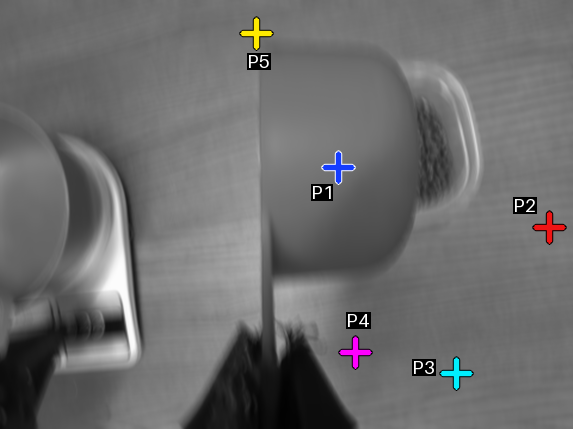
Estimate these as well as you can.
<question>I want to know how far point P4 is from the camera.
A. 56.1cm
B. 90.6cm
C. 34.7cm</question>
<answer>C. 34.7cm</answer>
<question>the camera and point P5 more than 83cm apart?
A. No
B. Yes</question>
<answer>A. No</answer>
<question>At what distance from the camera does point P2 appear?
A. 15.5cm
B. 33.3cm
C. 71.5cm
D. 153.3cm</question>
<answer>B. 33.3cm</answer>
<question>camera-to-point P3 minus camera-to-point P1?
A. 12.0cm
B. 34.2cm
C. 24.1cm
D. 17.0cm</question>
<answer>C. 24.1cm</answer>
